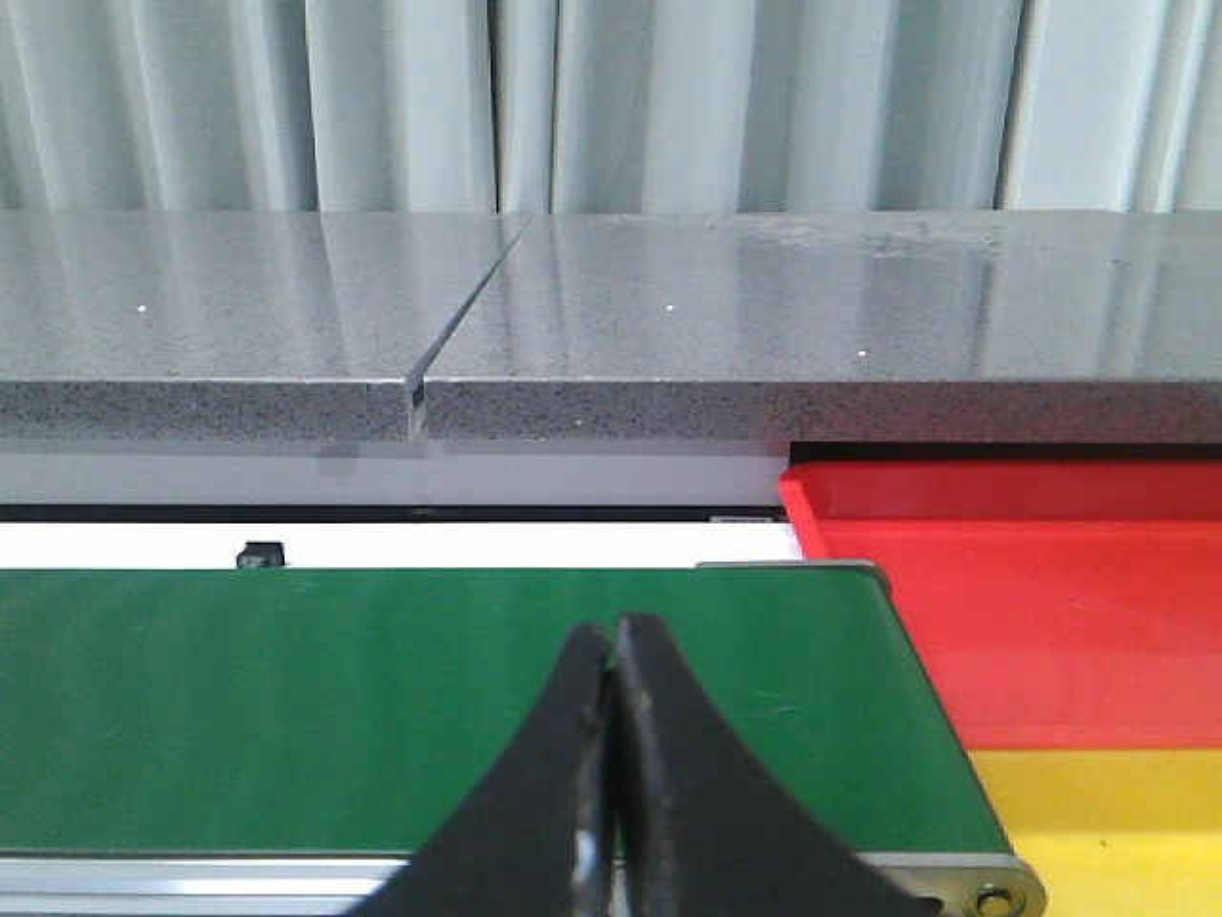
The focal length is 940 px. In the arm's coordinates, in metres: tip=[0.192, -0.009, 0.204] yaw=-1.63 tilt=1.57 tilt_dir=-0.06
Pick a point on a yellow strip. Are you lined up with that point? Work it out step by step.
Yellow strip: pixel (1117, 830)
Where the gripper would land, going straight down: below the picture
Gap right in the picture ~ 0.175 m
Gap up in the picture ~ 0.174 m
Picture right, in the arm's axes = (cos(yaw), sin(yaw)) = (cos(-1.63), sin(-1.63)) = (-0.059, -0.998)
Picture up, in the arm's axes = (-sin(yaw), cos(yaw)) = (0.998, -0.059)
Move = gap right * picture right + gap up * picture up = 0.175 * (-0.059, -0.998) + 0.174 * (0.998, -0.059) = (0.163, -0.185) m
Target = tip + move = (0.192, -0.009) + (0.163, -0.185) = (0.355, -0.194) m
Distance to move = sqrt(0.163**2 + (-0.185)**2) = 0.247 m
Lined up (within 0.02 m)? 0.247 >= 0.02, so no
